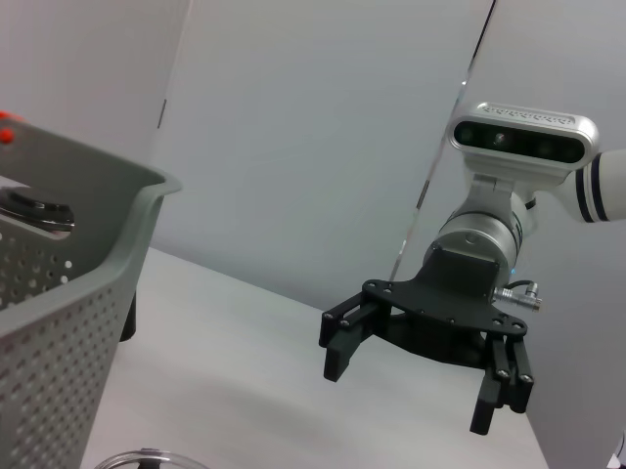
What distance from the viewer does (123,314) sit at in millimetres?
324

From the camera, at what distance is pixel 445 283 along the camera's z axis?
14.76 inches

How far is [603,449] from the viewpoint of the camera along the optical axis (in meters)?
0.878

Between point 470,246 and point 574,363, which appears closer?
point 470,246

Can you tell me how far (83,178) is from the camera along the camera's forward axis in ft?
1.190

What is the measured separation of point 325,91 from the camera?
84.2 centimetres

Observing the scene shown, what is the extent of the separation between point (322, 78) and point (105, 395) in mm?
545

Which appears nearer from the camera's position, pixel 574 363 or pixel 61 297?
pixel 61 297

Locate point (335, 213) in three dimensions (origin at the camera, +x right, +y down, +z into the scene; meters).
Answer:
(0.043, -0.037, 0.869)

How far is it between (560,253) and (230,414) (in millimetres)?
560

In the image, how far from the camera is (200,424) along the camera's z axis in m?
0.458

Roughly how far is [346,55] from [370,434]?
0.524 m

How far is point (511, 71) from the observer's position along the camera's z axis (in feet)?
2.661

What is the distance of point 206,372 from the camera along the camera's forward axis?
0.543 metres

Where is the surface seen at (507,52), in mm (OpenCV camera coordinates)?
(269, -251, 807)

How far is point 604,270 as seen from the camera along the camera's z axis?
2.739ft

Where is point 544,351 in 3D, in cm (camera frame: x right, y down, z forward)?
(34.1, 16.3, 86.4)

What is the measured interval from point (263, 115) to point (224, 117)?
57 millimetres

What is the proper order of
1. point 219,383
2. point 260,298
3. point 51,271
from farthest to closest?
1. point 260,298
2. point 219,383
3. point 51,271

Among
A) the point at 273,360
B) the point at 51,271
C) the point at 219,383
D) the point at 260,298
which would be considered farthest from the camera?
the point at 260,298

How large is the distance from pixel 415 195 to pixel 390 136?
0.092m

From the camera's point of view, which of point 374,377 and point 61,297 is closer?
point 61,297
